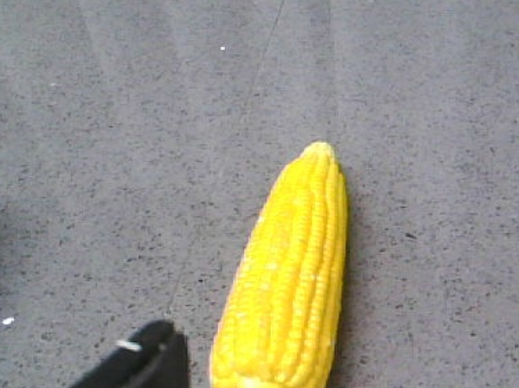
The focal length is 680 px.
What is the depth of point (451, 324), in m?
0.336
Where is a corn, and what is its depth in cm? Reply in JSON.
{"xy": [274, 342], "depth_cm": 27.4}
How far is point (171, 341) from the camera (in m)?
0.105
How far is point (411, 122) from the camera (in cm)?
47.6
